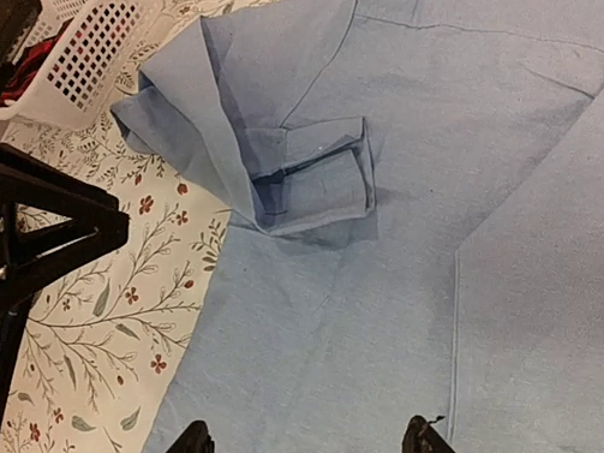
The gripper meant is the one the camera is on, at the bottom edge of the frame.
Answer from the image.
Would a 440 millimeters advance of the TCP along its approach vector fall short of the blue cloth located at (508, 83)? nope
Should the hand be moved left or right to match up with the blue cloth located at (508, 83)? right
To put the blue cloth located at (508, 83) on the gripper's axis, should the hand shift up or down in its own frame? up
